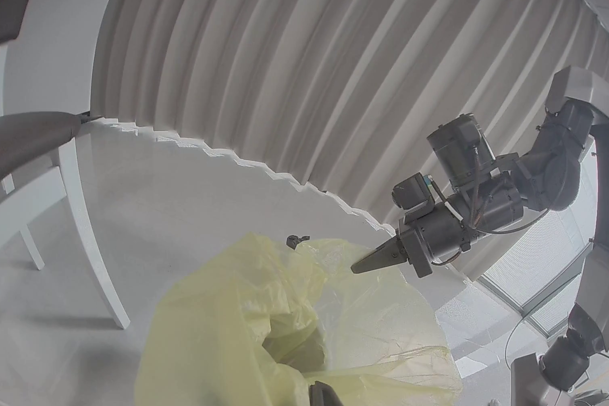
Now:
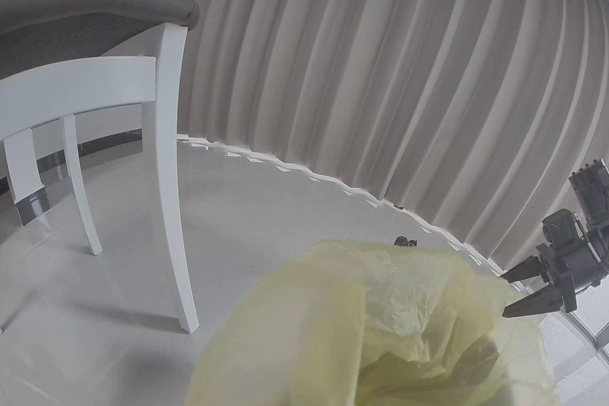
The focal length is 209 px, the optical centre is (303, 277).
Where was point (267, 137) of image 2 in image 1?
[194, 124]
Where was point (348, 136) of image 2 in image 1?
[274, 122]
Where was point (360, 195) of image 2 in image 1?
[285, 180]
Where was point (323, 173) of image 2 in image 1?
[249, 158]
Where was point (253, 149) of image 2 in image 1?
[181, 134]
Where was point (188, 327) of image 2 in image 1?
[122, 325]
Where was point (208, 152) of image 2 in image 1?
[137, 138]
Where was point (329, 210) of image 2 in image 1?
[249, 200]
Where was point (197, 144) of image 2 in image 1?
[127, 130]
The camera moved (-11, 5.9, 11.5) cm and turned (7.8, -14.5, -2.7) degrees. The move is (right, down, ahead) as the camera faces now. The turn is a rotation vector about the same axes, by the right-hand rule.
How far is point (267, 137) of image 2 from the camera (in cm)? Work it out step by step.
Match in image 1: (194, 124)
Lens distortion: too large to triangulate
Estimated depth ≈ 121.1 cm
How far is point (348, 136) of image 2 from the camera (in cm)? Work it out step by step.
Match in image 1: (274, 122)
Lens distortion: too large to triangulate
Estimated depth ≈ 106.4 cm
